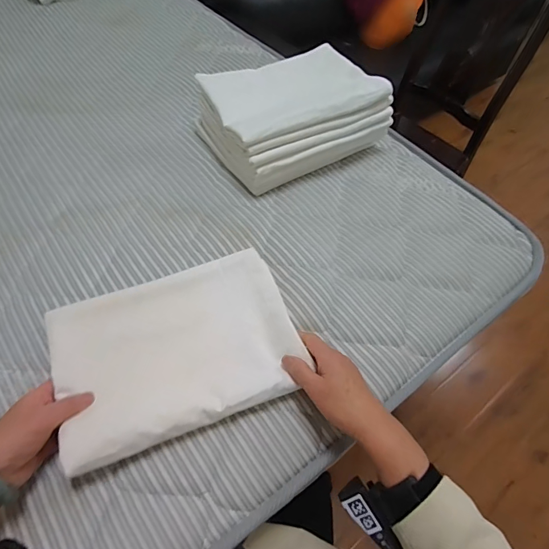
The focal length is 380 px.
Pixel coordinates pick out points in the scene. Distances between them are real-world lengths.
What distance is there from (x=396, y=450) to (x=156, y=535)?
0.832 feet

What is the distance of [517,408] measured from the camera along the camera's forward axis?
4.358ft

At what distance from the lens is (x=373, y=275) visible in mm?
566

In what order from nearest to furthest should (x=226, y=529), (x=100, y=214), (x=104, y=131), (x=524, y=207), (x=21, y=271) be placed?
(x=226, y=529)
(x=21, y=271)
(x=100, y=214)
(x=104, y=131)
(x=524, y=207)

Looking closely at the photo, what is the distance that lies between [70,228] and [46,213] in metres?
0.054

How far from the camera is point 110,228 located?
58.3 centimetres

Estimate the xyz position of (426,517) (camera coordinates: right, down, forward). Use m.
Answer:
(0.135, 0.216, 0.337)

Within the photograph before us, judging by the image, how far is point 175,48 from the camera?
1001mm

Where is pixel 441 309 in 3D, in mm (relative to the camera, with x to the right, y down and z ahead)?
(243, 51, 552)

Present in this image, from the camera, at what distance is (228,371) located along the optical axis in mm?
446

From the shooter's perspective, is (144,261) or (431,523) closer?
(431,523)

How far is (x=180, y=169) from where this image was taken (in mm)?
678

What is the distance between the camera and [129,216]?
0.600m

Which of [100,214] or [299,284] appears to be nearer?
[299,284]

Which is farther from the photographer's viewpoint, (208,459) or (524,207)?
(524,207)

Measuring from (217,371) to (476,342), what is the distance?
1.236m

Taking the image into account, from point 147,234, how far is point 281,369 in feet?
0.983

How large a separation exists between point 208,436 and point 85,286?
0.264 metres

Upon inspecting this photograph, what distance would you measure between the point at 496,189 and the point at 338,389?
7.467 feet

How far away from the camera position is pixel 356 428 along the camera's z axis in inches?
14.88

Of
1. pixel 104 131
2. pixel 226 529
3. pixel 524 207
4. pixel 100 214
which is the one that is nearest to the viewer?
pixel 226 529

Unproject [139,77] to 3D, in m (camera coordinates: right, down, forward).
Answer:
(-0.312, -0.455, 0.880)

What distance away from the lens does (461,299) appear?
0.567m
